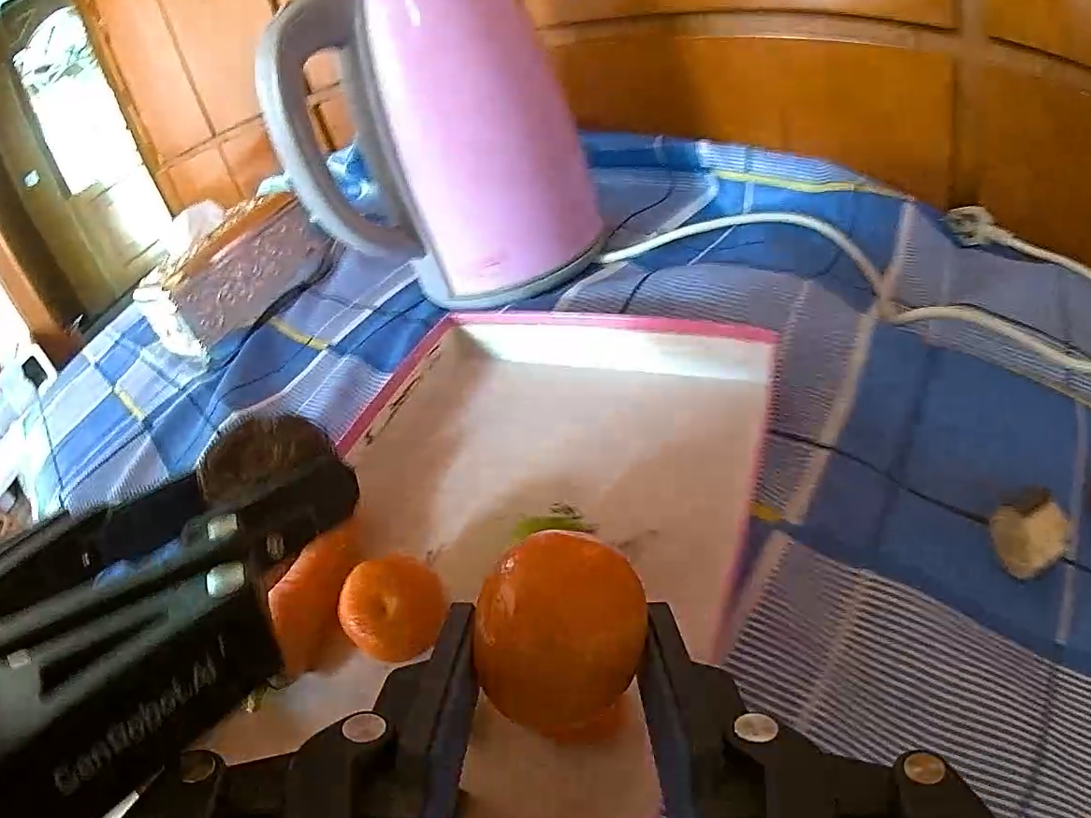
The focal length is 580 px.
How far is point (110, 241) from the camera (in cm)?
270.0
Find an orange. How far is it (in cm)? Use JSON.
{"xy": [561, 611], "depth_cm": 10.0}
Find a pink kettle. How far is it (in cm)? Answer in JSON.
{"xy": [468, 142], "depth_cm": 29.8}
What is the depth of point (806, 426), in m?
0.253
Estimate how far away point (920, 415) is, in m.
0.238
